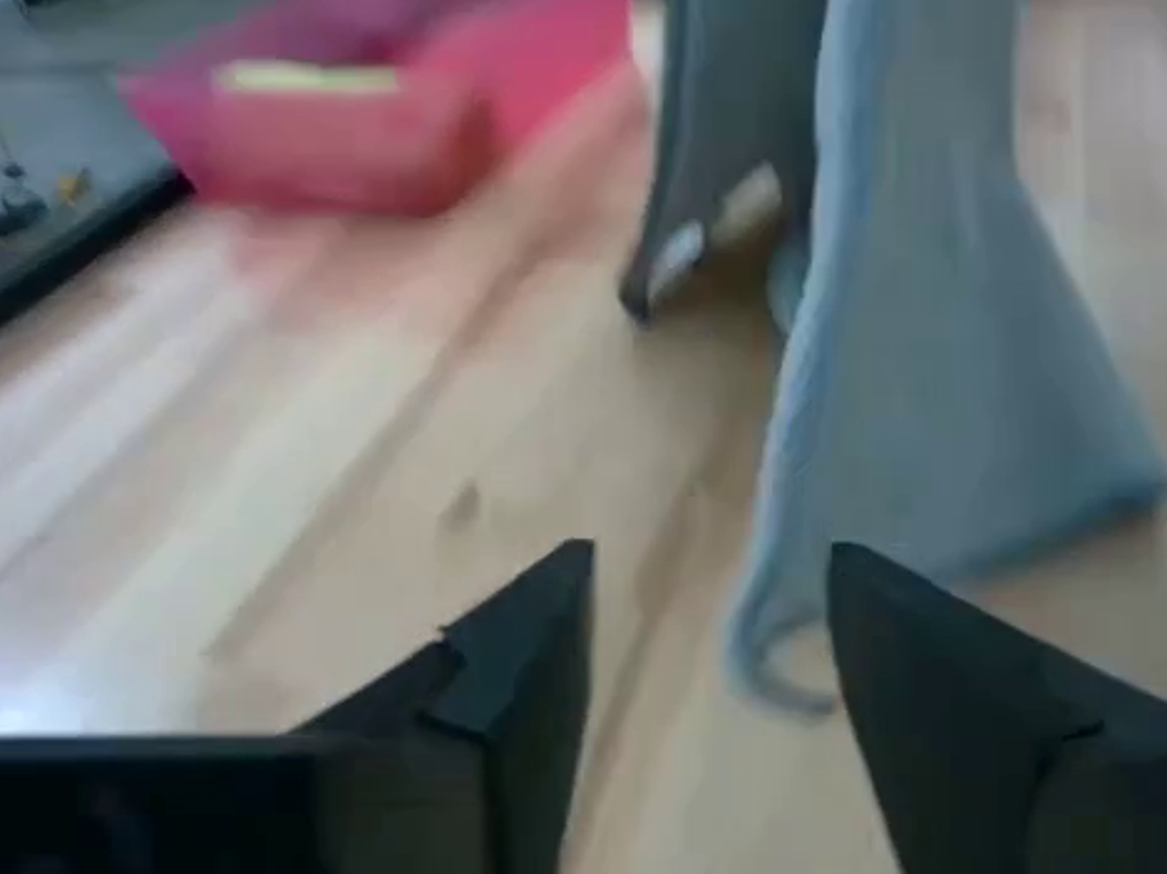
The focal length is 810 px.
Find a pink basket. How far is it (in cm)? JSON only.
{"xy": [497, 45], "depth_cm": 39.3}
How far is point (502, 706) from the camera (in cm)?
6.2
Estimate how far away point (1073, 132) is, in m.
0.362
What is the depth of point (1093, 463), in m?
0.216
